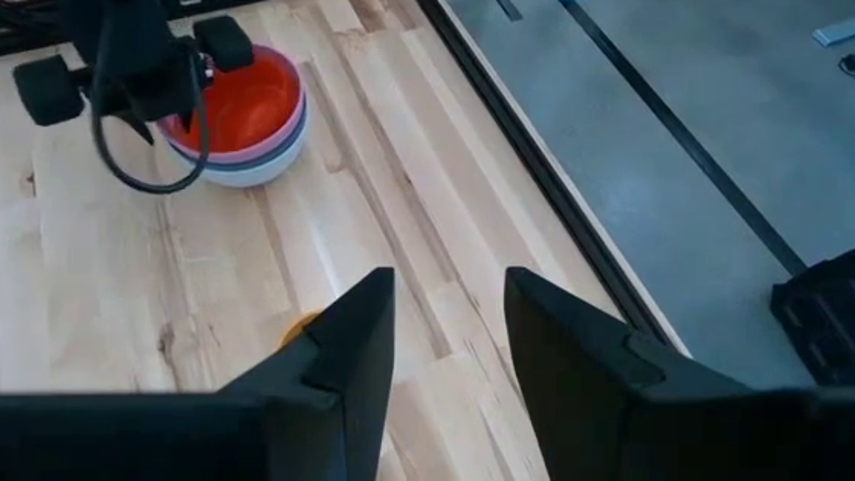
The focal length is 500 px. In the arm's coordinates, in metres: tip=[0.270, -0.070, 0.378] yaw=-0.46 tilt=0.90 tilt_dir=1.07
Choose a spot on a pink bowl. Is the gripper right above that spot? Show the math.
Pink bowl: at (267, 147)
Spot straight below the gripper: (397, 448)
Gap right in the image: about -0.133 m
Gap up in the image: about 0.259 m
Image right, in the arm's axes = (cos(yaw), sin(yaw)) = (cos(-0.46), sin(-0.46)) = (0.896, -0.444)
Image up, in the arm's axes = (-sin(yaw), cos(yaw)) = (0.444, 0.896)
Move = gap right * image right + gap up * image up = -0.133 * (0.896, -0.444) + 0.259 * (0.444, 0.896) = (-0.004, 0.291) m
New position = tip + move = (0.270, -0.070) + (-0.004, 0.291) = (0.266, 0.221) m
Distance to move = sqrt((-0.004)^2 + 0.291^2) = 0.291 m
Lined up (within 0.02 m)? 0.291 >= 0.02, so no
